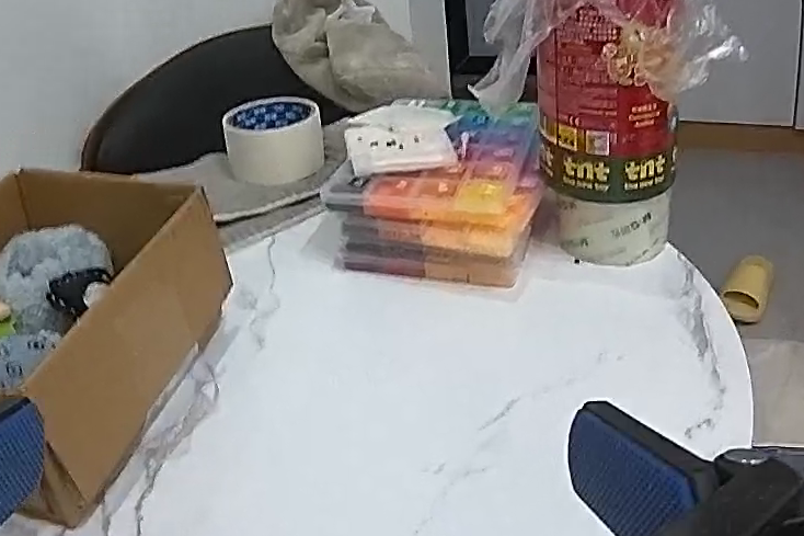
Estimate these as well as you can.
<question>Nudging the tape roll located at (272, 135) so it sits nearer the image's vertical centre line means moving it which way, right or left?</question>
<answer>right</answer>
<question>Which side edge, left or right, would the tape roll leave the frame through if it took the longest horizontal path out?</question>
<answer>right</answer>
